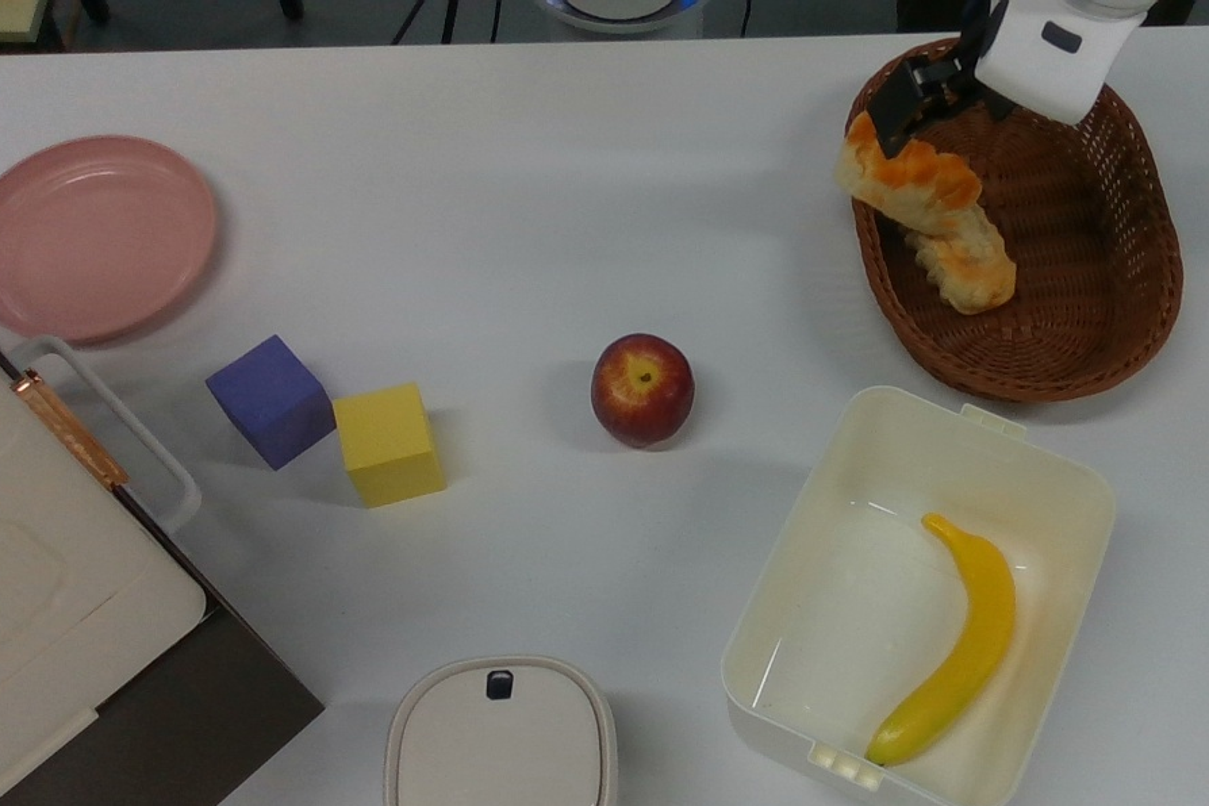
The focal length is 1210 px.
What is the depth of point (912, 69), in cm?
72.3
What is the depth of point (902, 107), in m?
0.740
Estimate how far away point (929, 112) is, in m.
0.766
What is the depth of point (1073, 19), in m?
0.626
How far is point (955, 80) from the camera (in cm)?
73.0
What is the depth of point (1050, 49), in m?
0.627
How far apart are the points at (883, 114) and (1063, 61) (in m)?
0.158
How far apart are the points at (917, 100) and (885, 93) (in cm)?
3.4
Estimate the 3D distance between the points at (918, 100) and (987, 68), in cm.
10.0
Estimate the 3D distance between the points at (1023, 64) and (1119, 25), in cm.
5.5
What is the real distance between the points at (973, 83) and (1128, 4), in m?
0.131
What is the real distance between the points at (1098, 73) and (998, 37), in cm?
5.7
